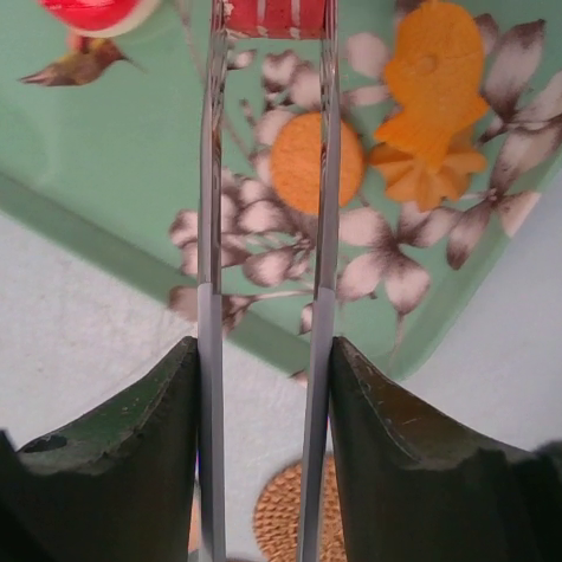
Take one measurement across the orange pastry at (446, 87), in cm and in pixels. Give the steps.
Physical size ≈ 3.8 cm
Edges: (386, 67), (482, 100)
Apparent size = √((482 − 386)² + (100 − 67)²) = 102 px
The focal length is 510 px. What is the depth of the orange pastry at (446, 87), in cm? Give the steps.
Distance = focal length × physical size ÷ apparent size = 510 × 3.8 ÷ 102 = 19.0 cm
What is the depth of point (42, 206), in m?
0.272
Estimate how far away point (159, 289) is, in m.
0.258
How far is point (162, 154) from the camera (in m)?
0.248
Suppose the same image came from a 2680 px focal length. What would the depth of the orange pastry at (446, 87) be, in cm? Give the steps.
Distance = focal length × physical size ÷ apparent size = 2680 × 3.8 ÷ 102 = 99.8 cm
